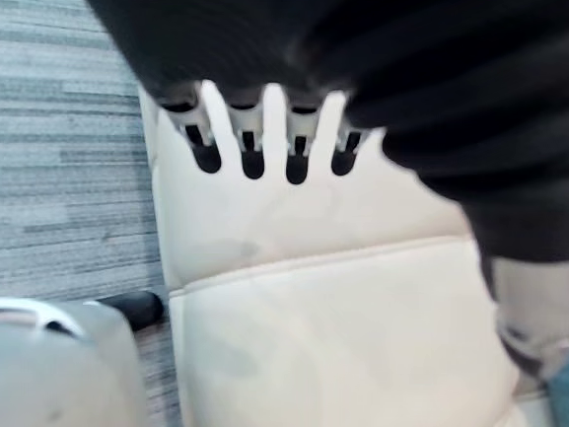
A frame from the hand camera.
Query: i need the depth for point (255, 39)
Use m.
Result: 0.068
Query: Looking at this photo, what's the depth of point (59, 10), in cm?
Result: 60.3
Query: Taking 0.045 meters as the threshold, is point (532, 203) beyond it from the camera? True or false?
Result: true
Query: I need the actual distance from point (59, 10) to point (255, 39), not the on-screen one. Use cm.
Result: 76.5
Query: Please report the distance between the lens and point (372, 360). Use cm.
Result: 22.3
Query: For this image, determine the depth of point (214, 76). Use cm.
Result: 8.0
